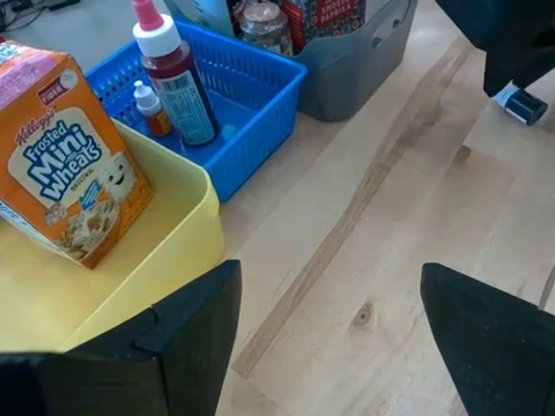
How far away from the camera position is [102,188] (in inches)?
9.52

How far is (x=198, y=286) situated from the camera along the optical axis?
88 mm

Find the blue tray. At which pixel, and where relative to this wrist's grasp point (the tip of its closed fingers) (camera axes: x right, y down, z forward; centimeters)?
(254,86), offset (-3.4, -11.8, 19.5)

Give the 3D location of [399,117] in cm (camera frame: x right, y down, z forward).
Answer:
(10.0, -7.4, 30.1)

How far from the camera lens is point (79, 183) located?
8.90 inches

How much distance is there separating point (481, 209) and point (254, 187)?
16.0 cm

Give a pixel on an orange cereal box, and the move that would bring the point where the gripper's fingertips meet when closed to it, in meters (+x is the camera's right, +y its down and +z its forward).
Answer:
(52, 168), offset (-0.137, -0.041, 0.099)

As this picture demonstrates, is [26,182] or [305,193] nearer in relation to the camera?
[26,182]

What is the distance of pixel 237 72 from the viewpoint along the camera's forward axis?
308 mm

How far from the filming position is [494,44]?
0.615 ft

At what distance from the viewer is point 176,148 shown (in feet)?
1.04

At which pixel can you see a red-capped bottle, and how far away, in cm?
(171, 79), 26.1 cm

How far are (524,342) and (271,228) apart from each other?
20.5 cm

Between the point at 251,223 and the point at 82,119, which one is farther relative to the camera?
the point at 251,223

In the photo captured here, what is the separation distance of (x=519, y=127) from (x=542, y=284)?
0.425ft

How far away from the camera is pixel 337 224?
25.5 cm

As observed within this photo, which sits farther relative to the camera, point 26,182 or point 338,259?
point 338,259

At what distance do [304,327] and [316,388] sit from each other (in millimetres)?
34

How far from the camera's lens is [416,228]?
0.24 m

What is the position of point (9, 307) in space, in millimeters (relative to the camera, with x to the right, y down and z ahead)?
(-176, 66, 254)
